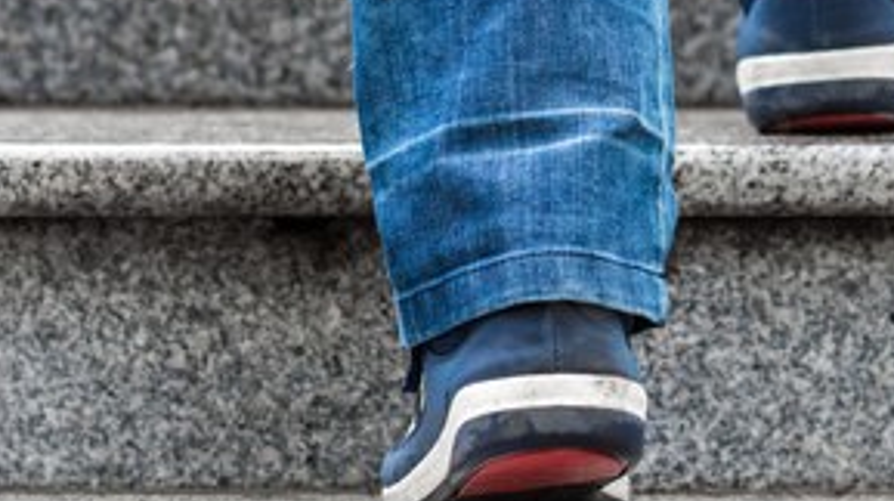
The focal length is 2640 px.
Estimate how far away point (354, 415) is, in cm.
125.7
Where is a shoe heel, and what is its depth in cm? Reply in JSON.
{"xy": [830, 106], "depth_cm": 133.3}
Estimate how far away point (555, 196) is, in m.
1.043
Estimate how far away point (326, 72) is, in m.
1.511
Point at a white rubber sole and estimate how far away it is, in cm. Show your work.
Pixel: (511, 403)
Endpoints: (382, 493), (629, 378)
Size in the image = √((629 − 382)² + (493 − 378)²) = 272 px
Real size ≈ 10.9 cm
Distance from the camera = focal length × real size / size in the image = 2640 × 10.9 / 272 = 105.8 cm
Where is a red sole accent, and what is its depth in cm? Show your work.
Pixel: (542, 471)
Endpoints: (462, 487), (620, 462)
Size in the image = √((620 − 462)² + (487 − 462)²) = 160 px
Real size ≈ 6.5 cm
Distance from the camera = focal length × real size / size in the image = 2640 × 6.5 / 160 = 107.2 cm
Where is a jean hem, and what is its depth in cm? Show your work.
Pixel: (530, 289)
Endpoints: (397, 304), (663, 279)
Size in the image = √((663 − 397)² + (304 − 279)²) = 267 px
Real size ≈ 10.7 cm
Distance from the camera = focal length × real size / size in the image = 2640 × 10.7 / 267 = 105.8 cm
